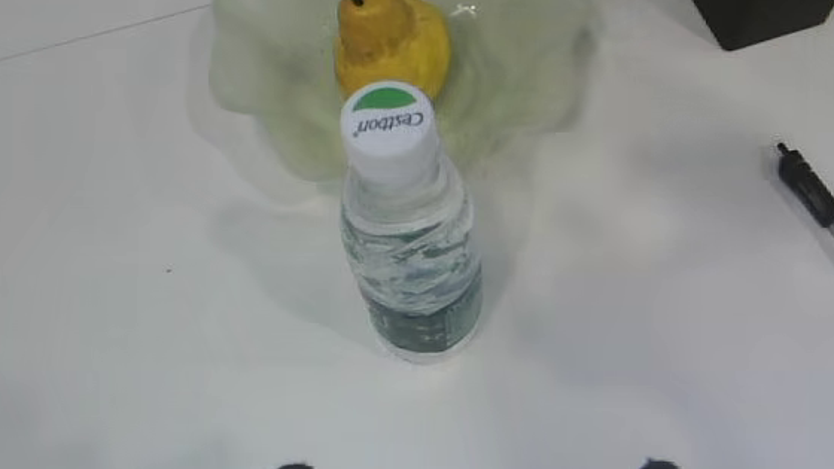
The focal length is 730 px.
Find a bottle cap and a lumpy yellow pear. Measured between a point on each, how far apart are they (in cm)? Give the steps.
Bottle cap: pixel (389, 127), depth ≈ 24.0 cm
Lumpy yellow pear: pixel (392, 33), depth ≈ 39.3 cm
Offset across the image ≈ 9.1 cm
Depth offset = 39.3 − 24.0 = 15.3 cm
Distance = √(offset across the image² + depth offset²) = √(9.1² + 15.3²) = 17.8 cm
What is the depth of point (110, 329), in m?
0.412
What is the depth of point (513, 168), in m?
0.442
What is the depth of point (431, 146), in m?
0.246
